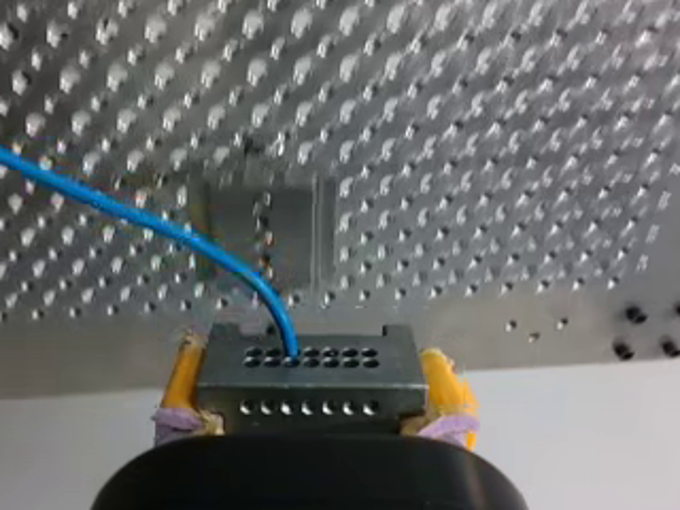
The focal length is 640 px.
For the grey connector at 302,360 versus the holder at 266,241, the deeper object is the holder.
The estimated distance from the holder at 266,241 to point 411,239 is sixteen centimetres.
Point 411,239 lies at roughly thirty-four centimetres from the camera.
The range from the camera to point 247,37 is twenty-seven centimetres.
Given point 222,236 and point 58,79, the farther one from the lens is point 58,79.
